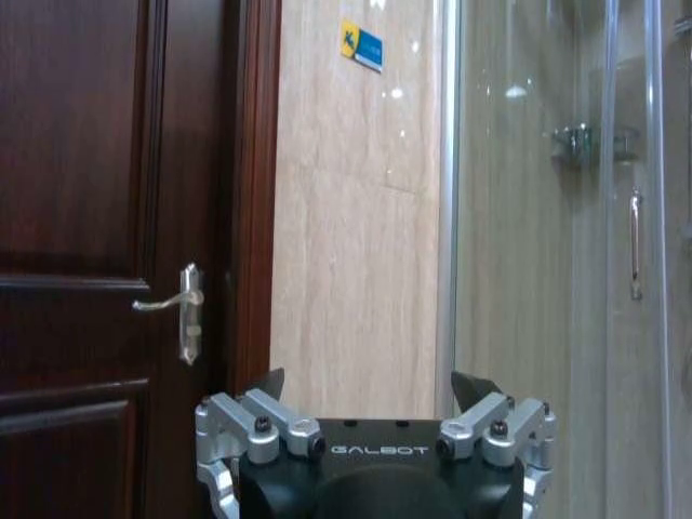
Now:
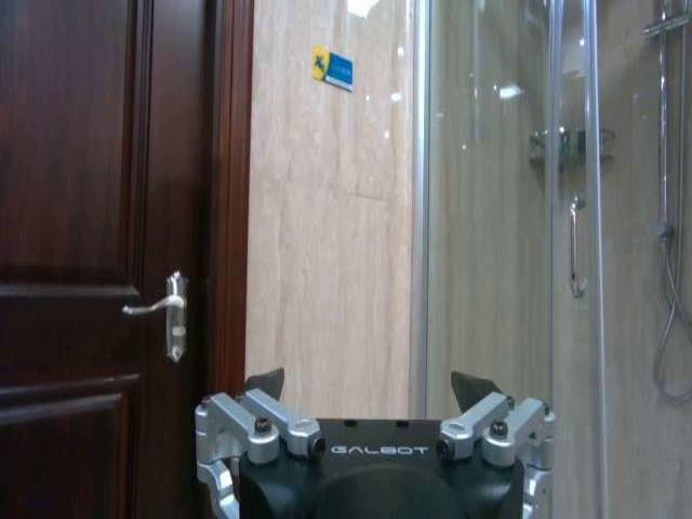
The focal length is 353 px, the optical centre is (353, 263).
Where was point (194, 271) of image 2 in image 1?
[211, 264]
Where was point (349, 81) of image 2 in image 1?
[379, 62]
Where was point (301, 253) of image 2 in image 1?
[328, 246]
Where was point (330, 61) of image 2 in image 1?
[359, 38]
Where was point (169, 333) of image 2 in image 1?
[182, 333]
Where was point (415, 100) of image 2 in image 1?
[444, 86]
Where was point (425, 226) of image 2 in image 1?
[453, 221]
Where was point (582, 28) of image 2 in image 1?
[644, 9]
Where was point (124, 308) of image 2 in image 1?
[134, 304]
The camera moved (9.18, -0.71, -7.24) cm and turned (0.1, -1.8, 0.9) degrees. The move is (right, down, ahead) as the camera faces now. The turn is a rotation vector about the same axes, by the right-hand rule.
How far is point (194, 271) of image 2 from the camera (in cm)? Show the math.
Match in image 1: (211, 264)
Lens distortion: small
Without the rotation = (211, 264) rotated by (-0.1, 1.8, -0.9) degrees = (224, 267)
Disparity in x = 224 - 194 = 30 px
Pixels from centre = 224 - 353 = -129 px
Depth = (focal length * move right - pixels from centre * move ahead) / disparity = (353 * 9.18 - (-129) * (-7.24)) / 30 = (3240.54 - 933.96) / 30 = 2306.58 / 30 = 76.9 cm
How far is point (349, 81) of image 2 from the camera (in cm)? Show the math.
Match in image 1: (379, 62)
Lens distortion: small, but non-square pixels can throw off triangulation
Depth ~ 92.0 cm
